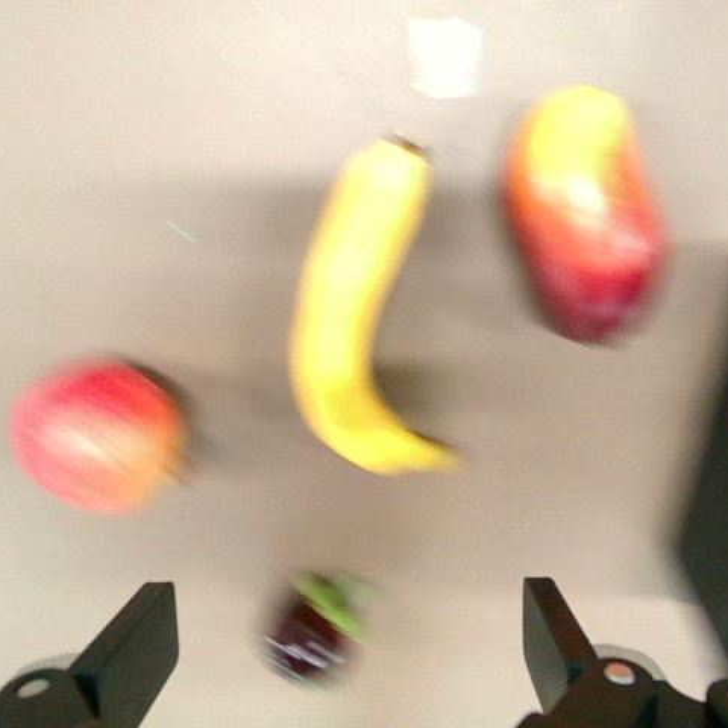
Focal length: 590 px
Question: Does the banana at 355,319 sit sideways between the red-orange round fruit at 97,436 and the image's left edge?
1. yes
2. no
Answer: 2. no

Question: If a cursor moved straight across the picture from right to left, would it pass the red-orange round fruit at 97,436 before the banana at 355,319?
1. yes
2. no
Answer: 2. no

